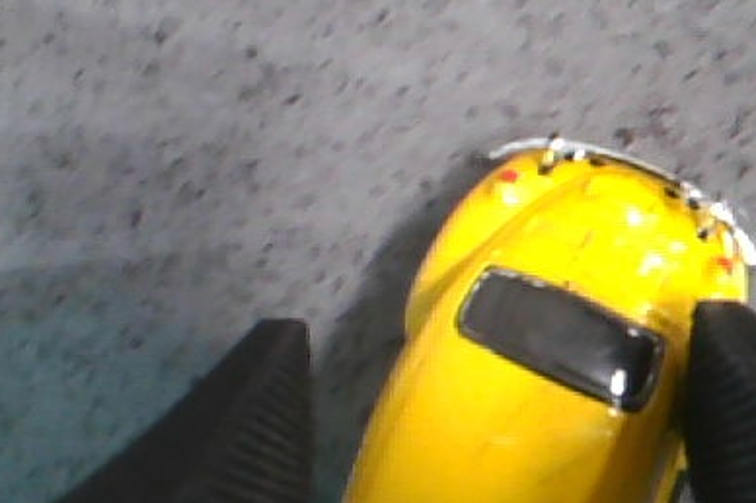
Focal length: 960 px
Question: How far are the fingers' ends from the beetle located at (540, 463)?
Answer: approx. 1.1 cm

